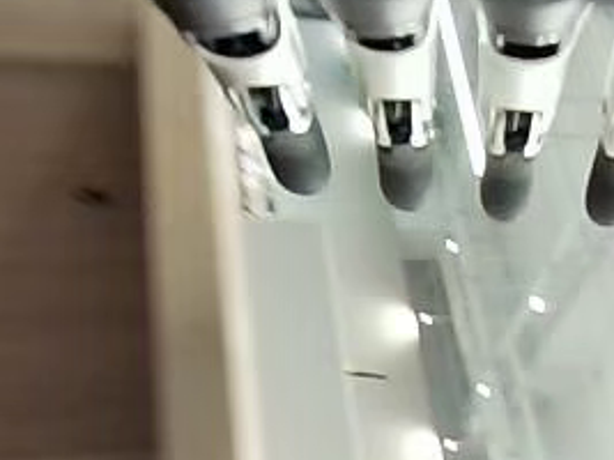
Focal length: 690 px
Query: Depth reading at the point at column 155, row 242? [meters]
Result: Roughly 0.143 metres from the viewpoint.
Query: Which is the closer of the two, the point at column 251, row 458 or the point at column 187, row 88?
Result: The point at column 251, row 458 sits closer.
Query: From the camera, how far is the point at column 307, row 157? [meters]
Result: Estimated at 0.156 metres.
Query: How far does the camera sit from the point at column 171, row 403? [meters]
Result: Depth: 0.126 metres.
Query: What distance separates the point at column 539, row 81 from the camera? [meters]
Result: It's 0.149 metres away.
Query: In three-dimensional space, how far apart are the point at column 171, row 403 and the point at column 527, row 129? [meters]
Result: Roughly 0.104 metres in a straight line.
Query: Estimate the real-world distance between the point at column 187, row 88 and the point at column 307, row 157. [meters]
Result: Around 0.028 metres.
Query: Work out how far the point at column 527, row 129 is from the camera's viewpoint. [meters]
Result: 0.170 metres, roughly.
